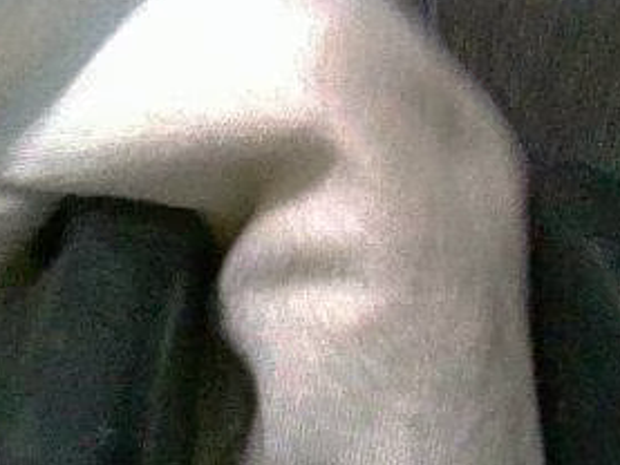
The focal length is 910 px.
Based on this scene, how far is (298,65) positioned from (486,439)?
31 millimetres

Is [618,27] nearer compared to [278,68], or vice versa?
[278,68]

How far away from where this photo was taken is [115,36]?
7.5 cm

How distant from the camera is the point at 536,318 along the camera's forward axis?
0.256 feet

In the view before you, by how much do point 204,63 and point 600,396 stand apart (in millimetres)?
39

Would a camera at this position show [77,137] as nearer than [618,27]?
Yes

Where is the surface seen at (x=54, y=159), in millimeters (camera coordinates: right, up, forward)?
(-20, 6, 72)

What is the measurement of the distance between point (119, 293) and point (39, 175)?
1.3 cm

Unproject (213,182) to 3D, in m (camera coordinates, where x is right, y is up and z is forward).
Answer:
(-0.008, 0.004, 0.073)

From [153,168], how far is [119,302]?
1.1 cm

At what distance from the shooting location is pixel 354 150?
0.225ft

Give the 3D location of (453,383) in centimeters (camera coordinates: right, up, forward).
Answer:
(1.0, -1.1, 6.8)

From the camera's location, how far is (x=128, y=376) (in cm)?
6.4

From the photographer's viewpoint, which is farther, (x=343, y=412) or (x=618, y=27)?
(x=618, y=27)

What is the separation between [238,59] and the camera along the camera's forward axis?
2.83 inches

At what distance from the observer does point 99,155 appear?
0.071 metres

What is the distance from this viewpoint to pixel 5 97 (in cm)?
7.3

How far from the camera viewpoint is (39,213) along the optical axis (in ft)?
0.246

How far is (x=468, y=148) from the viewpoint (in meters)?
0.077

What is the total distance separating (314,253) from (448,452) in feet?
0.057
